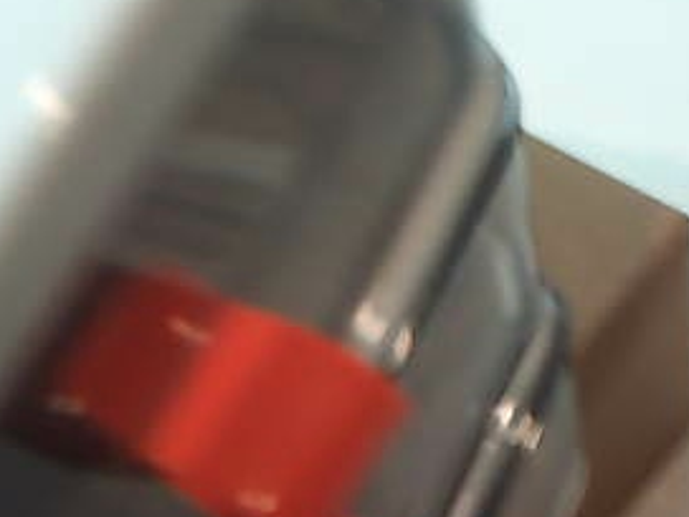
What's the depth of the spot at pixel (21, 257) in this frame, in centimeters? ~7.9 centimeters
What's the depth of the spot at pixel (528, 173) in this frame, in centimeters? ~25.4 centimeters
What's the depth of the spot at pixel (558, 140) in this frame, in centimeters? ~37.7 centimeters
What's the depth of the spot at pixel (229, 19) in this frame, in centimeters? ~8.8 centimeters
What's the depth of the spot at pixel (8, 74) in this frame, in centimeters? ~8.1 centimeters
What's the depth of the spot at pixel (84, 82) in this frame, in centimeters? ~8.0 centimeters
